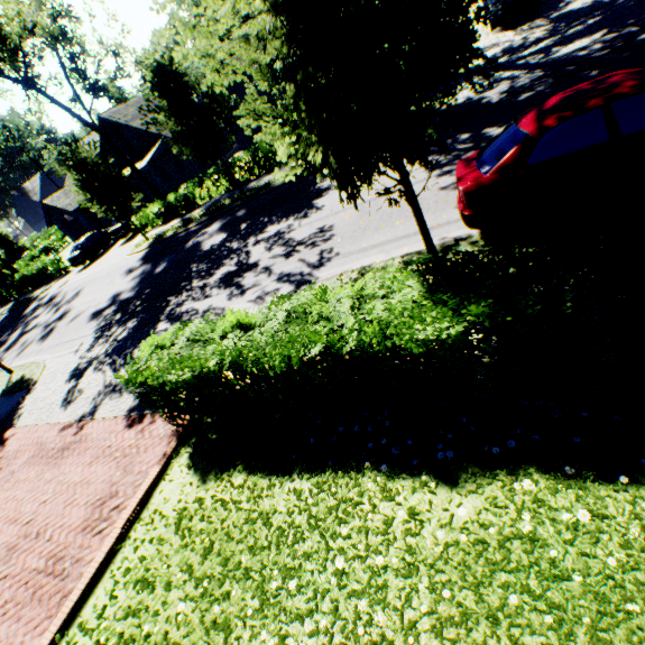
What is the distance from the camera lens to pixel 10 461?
31.3ft

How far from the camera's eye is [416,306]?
386cm

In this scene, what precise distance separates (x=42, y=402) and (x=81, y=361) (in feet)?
5.80

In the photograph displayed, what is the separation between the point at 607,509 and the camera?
123 inches

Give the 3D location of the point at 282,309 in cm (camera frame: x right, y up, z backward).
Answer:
(-59, 19, -518)

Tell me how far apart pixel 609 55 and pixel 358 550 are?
1394 cm

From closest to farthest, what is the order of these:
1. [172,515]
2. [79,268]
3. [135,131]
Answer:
1. [172,515]
2. [79,268]
3. [135,131]

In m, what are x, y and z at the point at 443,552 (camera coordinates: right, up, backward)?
(1.16, -2.22, -3.42)

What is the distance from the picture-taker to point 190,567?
4.43m

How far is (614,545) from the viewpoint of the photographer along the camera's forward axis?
294 cm

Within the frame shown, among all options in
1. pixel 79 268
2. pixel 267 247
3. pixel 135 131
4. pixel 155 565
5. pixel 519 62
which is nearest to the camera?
pixel 155 565

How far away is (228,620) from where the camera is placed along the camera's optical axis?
12.1ft

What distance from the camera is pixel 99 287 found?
67.0 ft

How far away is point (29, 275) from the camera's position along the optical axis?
31.6 m

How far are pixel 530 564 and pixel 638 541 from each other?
84 centimetres

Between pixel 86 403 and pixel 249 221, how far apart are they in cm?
932

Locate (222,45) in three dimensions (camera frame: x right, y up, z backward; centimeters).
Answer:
(-112, 309, -409)

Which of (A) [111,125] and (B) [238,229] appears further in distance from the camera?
(A) [111,125]

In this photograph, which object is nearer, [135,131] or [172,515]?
[172,515]

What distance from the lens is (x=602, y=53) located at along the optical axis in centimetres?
1067

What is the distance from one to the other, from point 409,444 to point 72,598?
17.2ft

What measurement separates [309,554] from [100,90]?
26950 mm

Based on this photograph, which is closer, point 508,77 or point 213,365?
point 213,365
